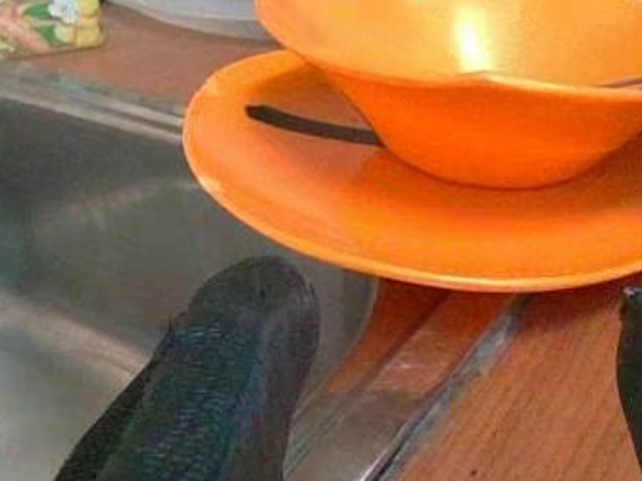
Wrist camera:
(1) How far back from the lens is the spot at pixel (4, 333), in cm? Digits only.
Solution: 49.2
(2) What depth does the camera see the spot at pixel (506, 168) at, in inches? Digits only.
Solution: 10.9
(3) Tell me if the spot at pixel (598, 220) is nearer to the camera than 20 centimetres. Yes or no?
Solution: no
